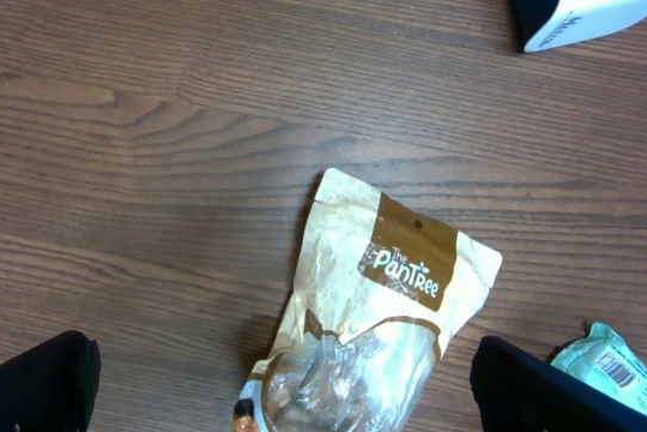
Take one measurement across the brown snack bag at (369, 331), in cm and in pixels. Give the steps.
Actual size ≈ 11.5 cm
Endpoints: (289, 301), (438, 358)
Size in pixels = √((438 − 289)² + (358 − 301)²) = 160 px
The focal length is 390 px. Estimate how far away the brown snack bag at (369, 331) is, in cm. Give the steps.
Depth = focal length × actual size ÷ size in pixels = 390 × 11.5 ÷ 160 = 28.0 cm
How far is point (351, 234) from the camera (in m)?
0.26
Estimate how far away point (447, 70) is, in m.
0.30
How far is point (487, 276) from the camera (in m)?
0.29
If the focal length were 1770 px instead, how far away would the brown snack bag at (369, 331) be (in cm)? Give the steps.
Depth = focal length × actual size ÷ size in pixels = 1770 × 11.5 ÷ 160 = 127.2 cm
